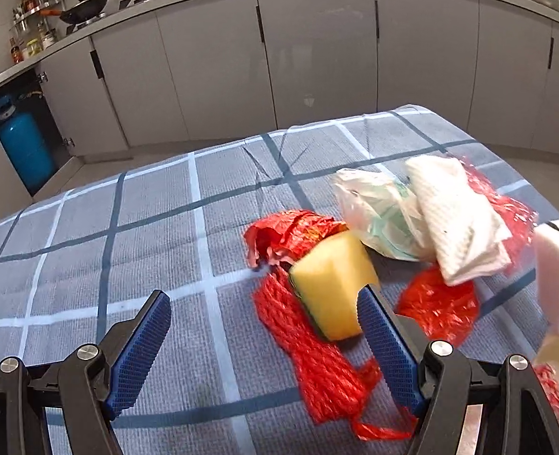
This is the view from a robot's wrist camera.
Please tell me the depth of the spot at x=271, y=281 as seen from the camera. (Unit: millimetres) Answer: 193 mm.
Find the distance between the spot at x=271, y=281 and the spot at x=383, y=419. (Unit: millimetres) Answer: 117 mm.
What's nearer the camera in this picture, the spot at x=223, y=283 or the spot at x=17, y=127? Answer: The spot at x=223, y=283.
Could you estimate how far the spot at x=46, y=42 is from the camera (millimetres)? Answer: 1075 mm.
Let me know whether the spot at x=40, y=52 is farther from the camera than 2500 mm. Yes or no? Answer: No.
